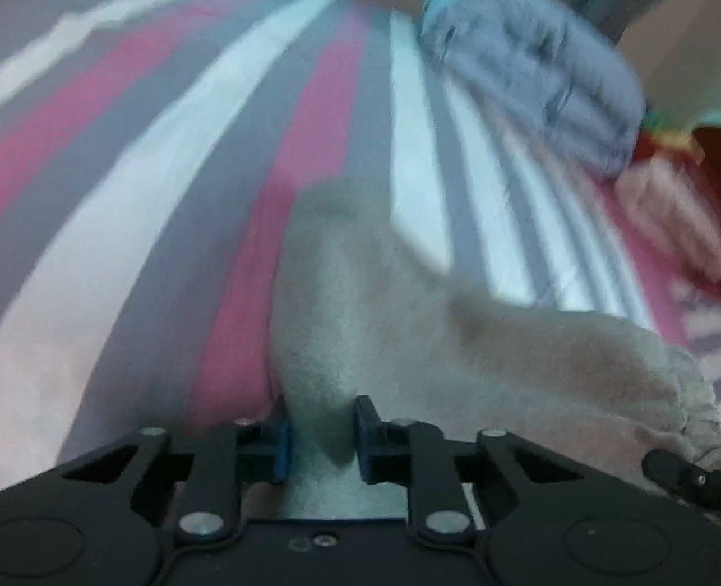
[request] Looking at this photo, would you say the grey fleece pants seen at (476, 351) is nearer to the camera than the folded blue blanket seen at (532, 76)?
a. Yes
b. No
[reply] a.
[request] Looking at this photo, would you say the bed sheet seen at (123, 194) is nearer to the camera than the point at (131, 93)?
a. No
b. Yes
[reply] b.
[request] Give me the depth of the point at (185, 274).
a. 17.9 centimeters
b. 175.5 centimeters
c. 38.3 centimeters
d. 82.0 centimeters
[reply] a.
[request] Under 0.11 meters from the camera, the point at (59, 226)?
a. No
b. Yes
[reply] a.
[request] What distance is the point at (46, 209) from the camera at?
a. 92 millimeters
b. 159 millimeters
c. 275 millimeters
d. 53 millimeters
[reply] b.
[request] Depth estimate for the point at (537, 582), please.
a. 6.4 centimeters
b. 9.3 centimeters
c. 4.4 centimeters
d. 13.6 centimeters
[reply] c.
